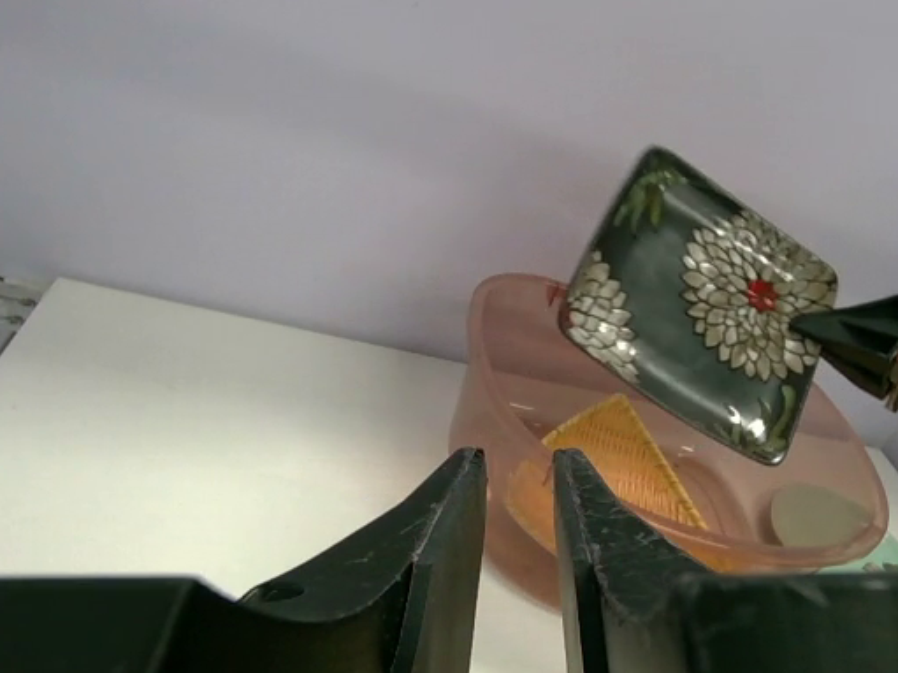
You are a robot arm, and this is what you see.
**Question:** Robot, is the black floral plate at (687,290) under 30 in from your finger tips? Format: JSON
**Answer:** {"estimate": true}

